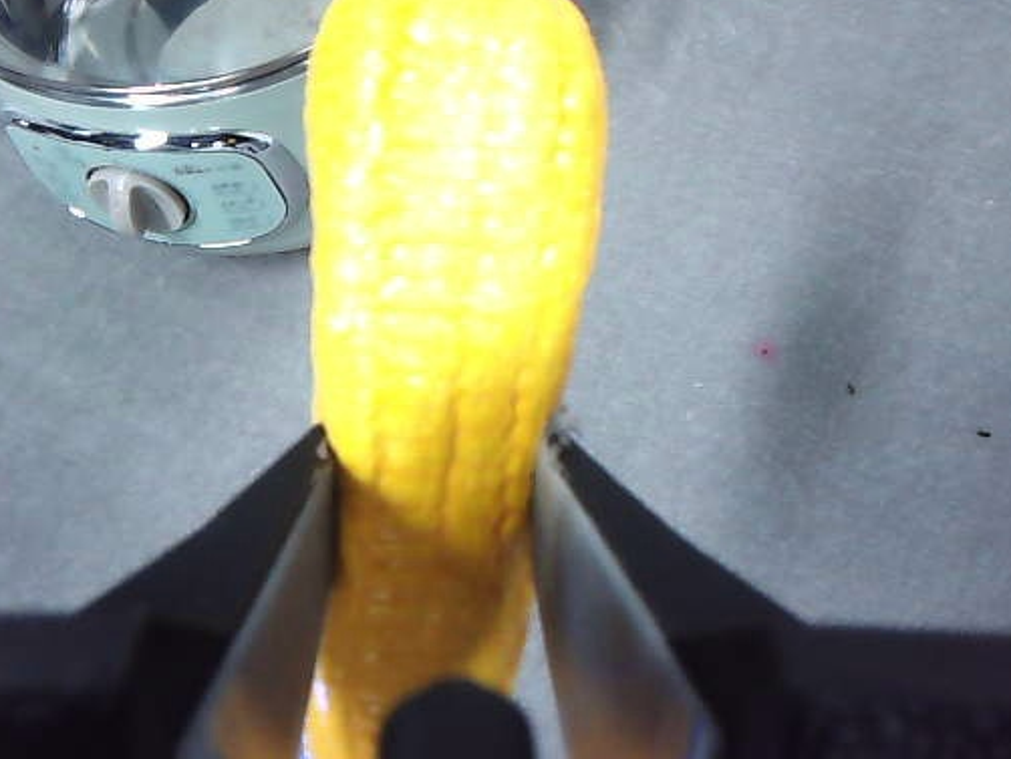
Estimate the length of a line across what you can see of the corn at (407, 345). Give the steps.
Real size ≈ 3.3 cm
Edges: (313, 345), (570, 345)
Size in the image = 570 - 313 = 257 px
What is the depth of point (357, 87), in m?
0.105
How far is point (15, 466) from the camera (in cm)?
40.7
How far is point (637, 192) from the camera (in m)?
0.435
